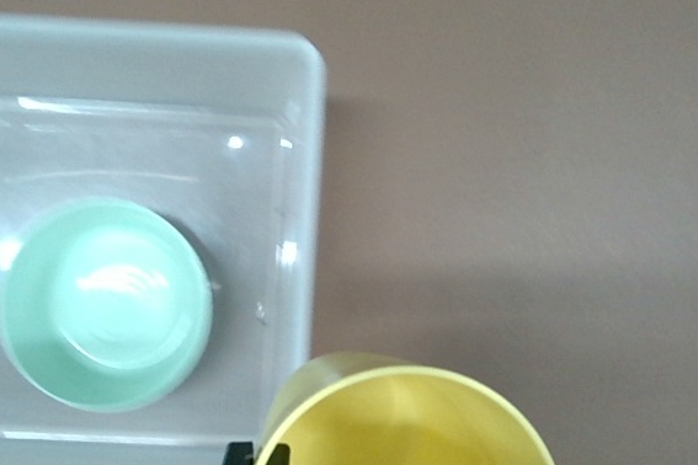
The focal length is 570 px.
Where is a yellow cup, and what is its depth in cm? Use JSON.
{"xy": [397, 439], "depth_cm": 20.6}
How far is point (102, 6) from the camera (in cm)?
35.4
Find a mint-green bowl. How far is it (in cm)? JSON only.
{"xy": [103, 301], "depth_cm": 36.1}
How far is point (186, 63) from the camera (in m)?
0.285
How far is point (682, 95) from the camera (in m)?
0.371
